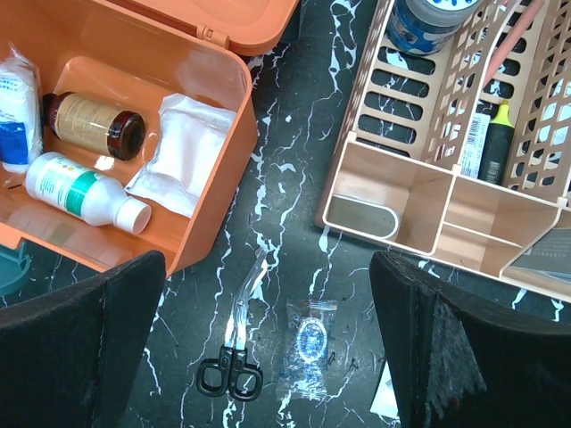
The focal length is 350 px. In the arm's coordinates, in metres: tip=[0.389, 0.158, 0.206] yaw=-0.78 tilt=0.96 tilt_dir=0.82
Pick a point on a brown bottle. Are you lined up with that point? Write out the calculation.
Brown bottle: at (90, 124)
Spot straight below the gripper: (280, 249)
Error right in the picture ≈ -0.159 m
Error up in the picture ≈ 0.106 m
Picture right, in the arm's axes = (cos(yaw), sin(yaw)) = (cos(-0.78), sin(-0.78)) = (0.711, -0.703)
Picture up, in the arm's axes = (-sin(yaw), cos(yaw)) = (0.703, 0.711)
Move = error right × picture right + error up × picture up = -0.159 × (0.711, -0.703) + 0.106 × (0.703, 0.711) = (-0.039, 0.187) m
New position = tip + move = (0.389, 0.158) + (-0.039, 0.187) = (0.350, 0.345) m
Length of the move = √((-0.039)² + 0.187²) = 0.191 m
Lined up (within 0.02 m)? 0.191 ≥ 0.02, so no
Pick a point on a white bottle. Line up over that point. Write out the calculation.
White bottle: at (72, 187)
Spot straight below the gripper: (280, 249)
Error right in the picture ≈ -0.172 m
Error up in the picture ≈ 0.053 m
Picture right, in the arm's axes = (cos(yaw), sin(yaw)) = (cos(-0.78), sin(-0.78)) = (0.711, -0.703)
Picture up, in the arm's axes = (-sin(yaw), cos(yaw)) = (0.703, 0.711)
Move = error right × picture right + error up × picture up = -0.172 × (0.711, -0.703) + 0.053 × (0.703, 0.711) = (-0.085, 0.159) m
New position = tip + move = (0.389, 0.158) + (-0.085, 0.159) = (0.304, 0.317) m
Length of the move = √((-0.085)² + 0.159²) = 0.180 m
Lined up before the move (within 0.02 m)? 0.180 ≥ 0.02, so no
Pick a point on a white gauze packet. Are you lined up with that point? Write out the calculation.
White gauze packet: at (194, 128)
Spot straight below the gripper: (280, 249)
Error right in the picture ≈ -0.076 m
Error up in the picture ≈ 0.109 m
Picture right, in the arm's axes = (cos(yaw), sin(yaw)) = (cos(-0.78), sin(-0.78)) = (0.711, -0.703)
Picture up, in the arm's axes = (-sin(yaw), cos(yaw)) = (0.703, 0.711)
Move = error right × picture right + error up × picture up = -0.076 × (0.711, -0.703) + 0.109 × (0.703, 0.711) = (0.023, 0.131) m
New position = tip + move = (0.389, 0.158) + (0.023, 0.131) = (0.412, 0.289) m
Length of the move = √(0.023² + 0.131²) = 0.133 m
Lined up (within 0.02 m)? 0.133 ≥ 0.02, so no
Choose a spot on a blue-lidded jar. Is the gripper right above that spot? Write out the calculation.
Blue-lidded jar: at (421, 26)
Spot straight below the gripper: (280, 249)
Error right in the picture ≈ 0.122 m
Error up in the picture ≈ 0.188 m
Picture right, in the arm's axes = (cos(yaw), sin(yaw)) = (cos(-0.78), sin(-0.78)) = (0.711, -0.703)
Picture up, in the arm's axes = (-sin(yaw), cos(yaw)) = (0.703, 0.711)
Move = error right × picture right + error up × picture up = 0.122 × (0.711, -0.703) + 0.188 × (0.703, 0.711) = (0.219, 0.048) m
New position = tip + move = (0.389, 0.158) + (0.219, 0.048) = (0.608, 0.206) m
Length of the move = √(0.219² + 0.048²) = 0.224 m
Lined up (within 0.02 m)? 0.224 ≥ 0.02, so no
